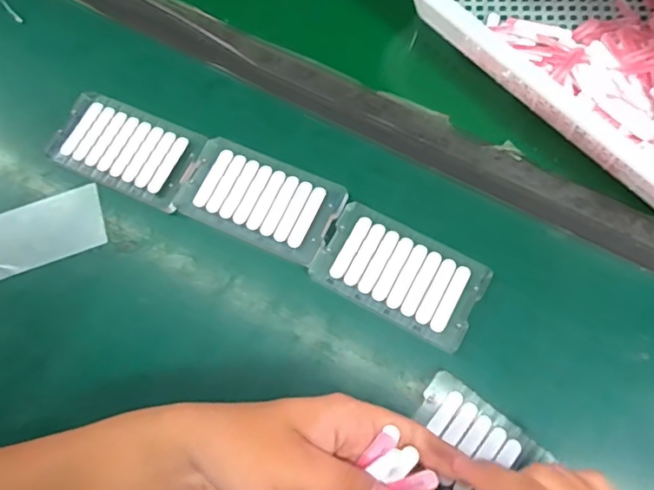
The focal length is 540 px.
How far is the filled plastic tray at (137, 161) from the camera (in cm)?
44.6
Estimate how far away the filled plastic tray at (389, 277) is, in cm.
40.7
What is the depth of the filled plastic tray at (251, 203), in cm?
43.0
